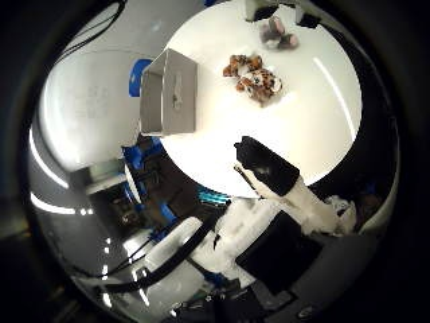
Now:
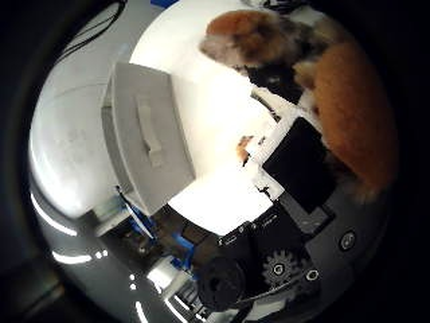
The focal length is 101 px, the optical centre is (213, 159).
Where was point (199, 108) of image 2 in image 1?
[209, 87]
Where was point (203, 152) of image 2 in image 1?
[204, 113]
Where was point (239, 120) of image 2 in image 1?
[228, 97]
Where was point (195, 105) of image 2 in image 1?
[207, 85]
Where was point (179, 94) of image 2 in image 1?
[200, 77]
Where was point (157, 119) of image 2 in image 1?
[184, 86]
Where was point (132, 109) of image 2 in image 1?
[173, 77]
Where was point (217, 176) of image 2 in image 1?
[208, 129]
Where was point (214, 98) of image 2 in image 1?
[218, 83]
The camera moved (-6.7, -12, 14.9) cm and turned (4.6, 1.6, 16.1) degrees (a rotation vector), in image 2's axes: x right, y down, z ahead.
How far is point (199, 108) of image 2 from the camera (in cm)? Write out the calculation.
Match in image 1: (209, 87)
Lens distortion: too large to triangulate
Estimated depth ≈ 21.5 cm
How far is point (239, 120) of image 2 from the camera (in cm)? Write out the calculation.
Match in image 1: (228, 97)
Lens distortion: too large to triangulate
Estimated depth ≈ 18.5 cm
